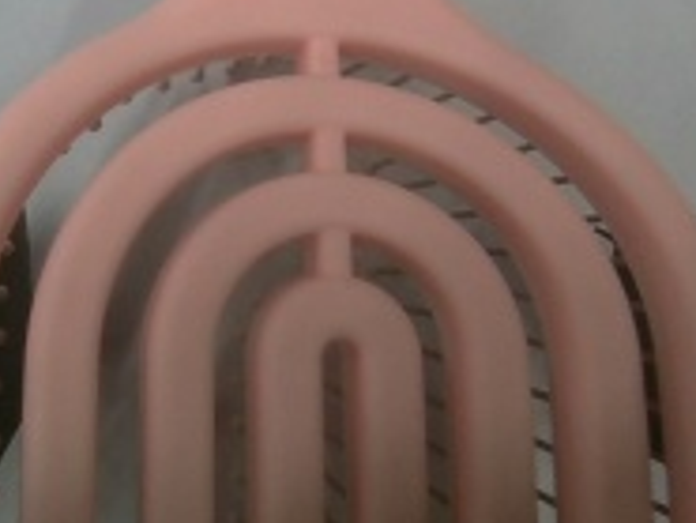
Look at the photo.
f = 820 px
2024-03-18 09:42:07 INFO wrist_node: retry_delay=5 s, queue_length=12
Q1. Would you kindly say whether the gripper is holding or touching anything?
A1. No gripper fingers can be made out in the photo, so I can't tell whether it is holding or touching anything.

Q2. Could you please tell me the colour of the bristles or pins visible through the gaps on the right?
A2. They look dark, close to black.

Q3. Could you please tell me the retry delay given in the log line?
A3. The retry delay is 5 s.

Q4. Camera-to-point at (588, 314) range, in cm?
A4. Looks like 7.1 cm.

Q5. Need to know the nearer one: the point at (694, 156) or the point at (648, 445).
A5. The point at (648, 445).

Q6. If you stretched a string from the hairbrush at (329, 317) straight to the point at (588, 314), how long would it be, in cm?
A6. 2.2 cm

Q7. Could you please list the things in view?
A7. A pink vented hairbrush, a pale grey background

